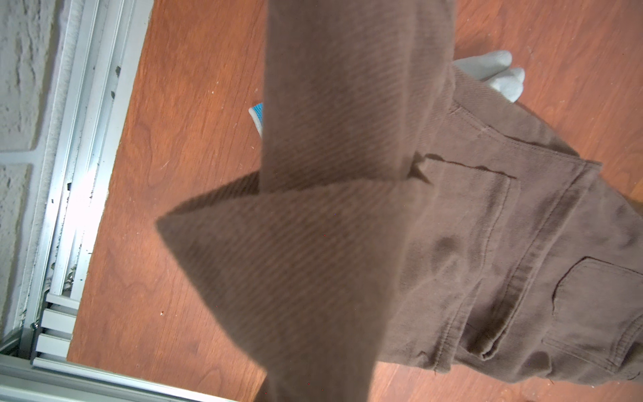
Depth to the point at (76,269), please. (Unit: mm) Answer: 231mm.
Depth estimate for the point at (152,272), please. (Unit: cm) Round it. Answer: 22cm.
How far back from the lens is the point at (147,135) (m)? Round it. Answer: 0.19m.
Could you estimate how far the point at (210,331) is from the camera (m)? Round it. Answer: 0.24m.
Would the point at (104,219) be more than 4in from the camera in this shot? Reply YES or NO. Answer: YES.
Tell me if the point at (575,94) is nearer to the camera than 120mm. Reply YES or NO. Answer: NO.
